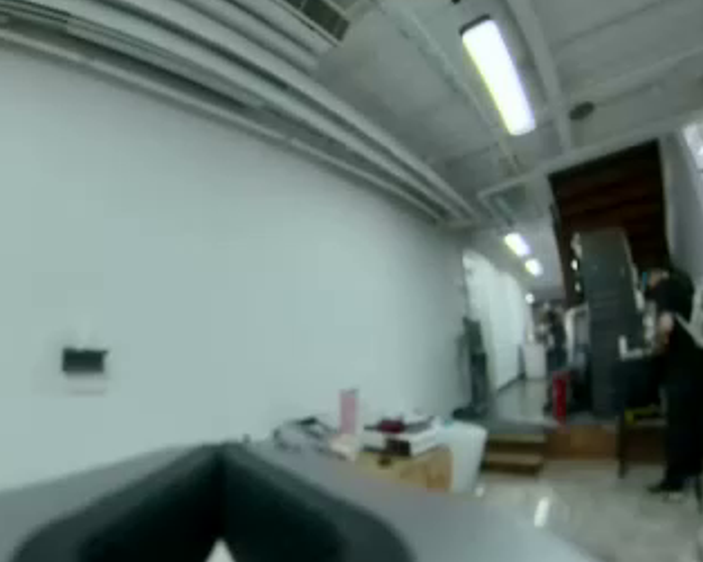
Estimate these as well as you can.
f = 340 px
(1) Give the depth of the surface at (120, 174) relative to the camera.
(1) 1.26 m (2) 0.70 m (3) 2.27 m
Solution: (1)
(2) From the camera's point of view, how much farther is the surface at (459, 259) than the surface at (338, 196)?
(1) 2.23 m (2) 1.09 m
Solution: (1)
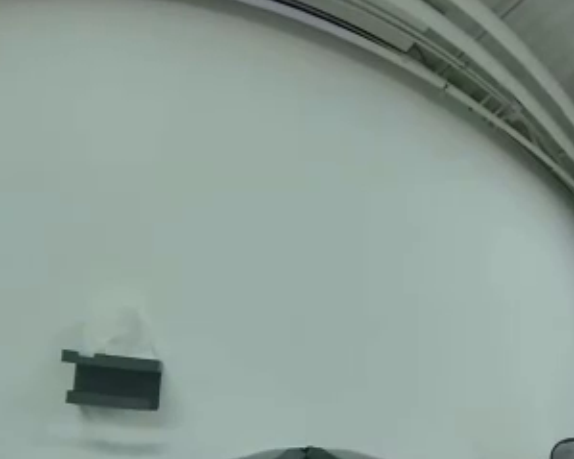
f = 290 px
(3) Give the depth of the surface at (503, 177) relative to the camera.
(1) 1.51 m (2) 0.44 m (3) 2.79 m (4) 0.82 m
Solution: (1)
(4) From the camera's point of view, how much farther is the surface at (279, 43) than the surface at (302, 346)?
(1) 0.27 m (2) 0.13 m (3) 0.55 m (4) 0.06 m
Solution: (3)
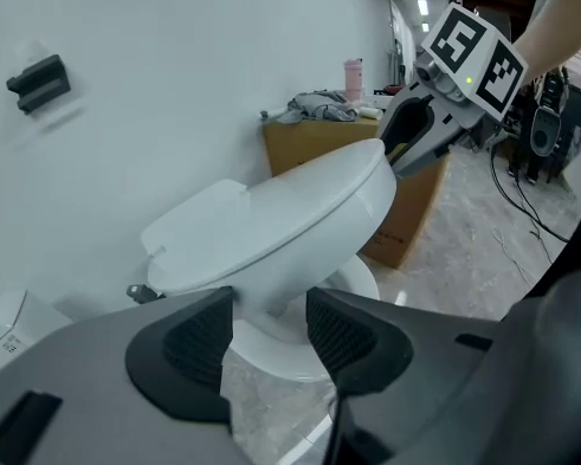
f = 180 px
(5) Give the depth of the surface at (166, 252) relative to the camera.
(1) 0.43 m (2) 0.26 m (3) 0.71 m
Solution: (1)
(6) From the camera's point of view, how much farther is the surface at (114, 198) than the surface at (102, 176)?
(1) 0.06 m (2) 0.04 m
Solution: (1)
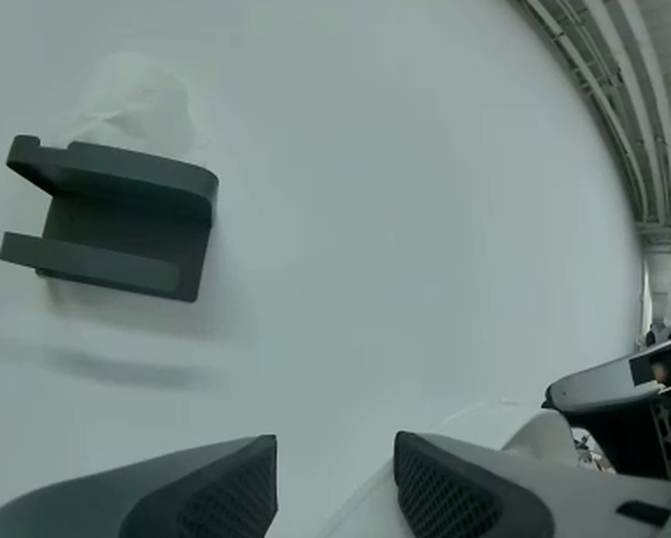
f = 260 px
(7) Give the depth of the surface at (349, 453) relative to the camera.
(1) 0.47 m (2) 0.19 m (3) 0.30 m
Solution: (3)
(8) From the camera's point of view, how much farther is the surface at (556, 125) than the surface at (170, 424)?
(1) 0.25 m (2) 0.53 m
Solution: (2)
